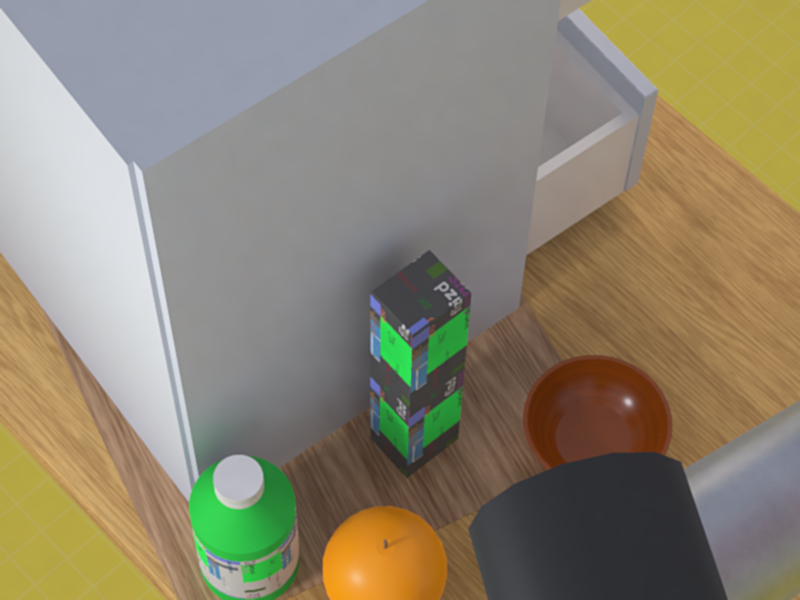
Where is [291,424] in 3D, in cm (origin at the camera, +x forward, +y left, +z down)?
(131.2, 7.1, 8.2)

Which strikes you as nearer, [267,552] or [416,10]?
[416,10]

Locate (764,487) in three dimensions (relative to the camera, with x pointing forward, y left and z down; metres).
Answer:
(0.916, -0.167, 0.086)

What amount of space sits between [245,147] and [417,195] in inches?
7.50

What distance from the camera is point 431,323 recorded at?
1176mm

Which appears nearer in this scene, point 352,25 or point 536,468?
point 352,25

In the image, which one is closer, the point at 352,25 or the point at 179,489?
the point at 352,25

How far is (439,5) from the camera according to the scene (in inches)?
40.29

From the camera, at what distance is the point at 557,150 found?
145.9 centimetres

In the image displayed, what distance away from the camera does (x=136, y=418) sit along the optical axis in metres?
1.33

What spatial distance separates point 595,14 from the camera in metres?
2.59

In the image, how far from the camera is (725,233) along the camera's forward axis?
144.9 cm

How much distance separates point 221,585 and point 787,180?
4.487 ft

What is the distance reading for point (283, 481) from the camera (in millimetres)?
1243

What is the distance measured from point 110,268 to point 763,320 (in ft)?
1.67

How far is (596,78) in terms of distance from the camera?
1.38 metres

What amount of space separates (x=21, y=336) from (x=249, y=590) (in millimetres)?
262
